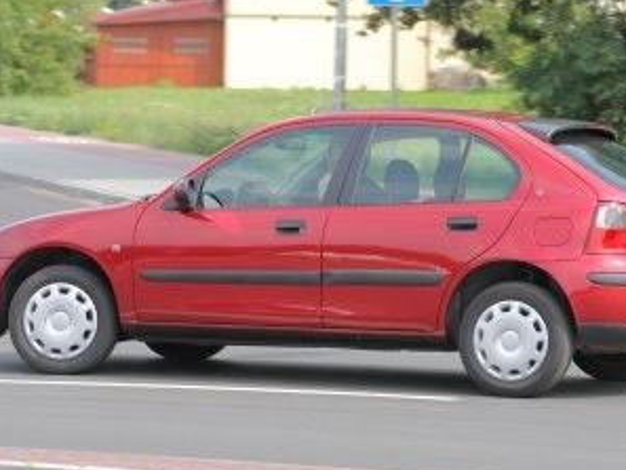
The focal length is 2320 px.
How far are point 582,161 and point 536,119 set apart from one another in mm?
546

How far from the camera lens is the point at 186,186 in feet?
40.7

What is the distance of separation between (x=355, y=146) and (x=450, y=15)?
20289 millimetres

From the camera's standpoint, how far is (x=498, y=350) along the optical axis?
1169cm

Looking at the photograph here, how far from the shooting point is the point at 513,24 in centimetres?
3352

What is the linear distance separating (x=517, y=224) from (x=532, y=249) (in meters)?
0.16

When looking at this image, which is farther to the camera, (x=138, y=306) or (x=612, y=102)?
(x=612, y=102)

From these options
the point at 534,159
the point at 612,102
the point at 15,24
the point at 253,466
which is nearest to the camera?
the point at 253,466

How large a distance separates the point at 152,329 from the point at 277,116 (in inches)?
1651

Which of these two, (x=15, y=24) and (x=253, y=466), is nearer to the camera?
(x=253, y=466)

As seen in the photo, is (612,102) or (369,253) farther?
(612,102)

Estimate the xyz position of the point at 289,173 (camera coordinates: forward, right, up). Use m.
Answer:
(12.29, -0.12, 0.32)

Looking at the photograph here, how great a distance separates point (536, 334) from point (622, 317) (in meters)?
0.44

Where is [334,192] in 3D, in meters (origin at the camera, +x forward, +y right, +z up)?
(12.17, 0.11, 0.22)

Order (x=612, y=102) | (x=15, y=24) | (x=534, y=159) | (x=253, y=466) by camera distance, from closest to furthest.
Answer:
1. (x=253, y=466)
2. (x=534, y=159)
3. (x=612, y=102)
4. (x=15, y=24)

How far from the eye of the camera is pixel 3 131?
4969cm

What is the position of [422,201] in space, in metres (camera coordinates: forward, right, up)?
(12.03, 0.57, 0.18)

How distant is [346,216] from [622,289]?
151cm

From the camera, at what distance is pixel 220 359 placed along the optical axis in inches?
539

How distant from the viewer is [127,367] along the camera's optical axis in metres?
13.1

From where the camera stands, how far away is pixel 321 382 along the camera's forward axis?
40.8 feet

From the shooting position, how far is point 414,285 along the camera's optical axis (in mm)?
11898

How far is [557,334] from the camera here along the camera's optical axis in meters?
11.6
